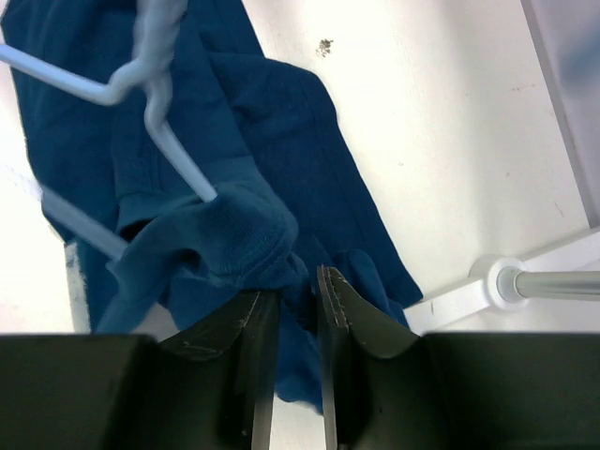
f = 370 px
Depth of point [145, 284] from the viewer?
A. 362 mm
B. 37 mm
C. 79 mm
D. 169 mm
D
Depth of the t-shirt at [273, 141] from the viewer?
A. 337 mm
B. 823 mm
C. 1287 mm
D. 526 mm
A
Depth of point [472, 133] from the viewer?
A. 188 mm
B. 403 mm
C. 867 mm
B
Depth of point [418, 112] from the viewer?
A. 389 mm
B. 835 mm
A
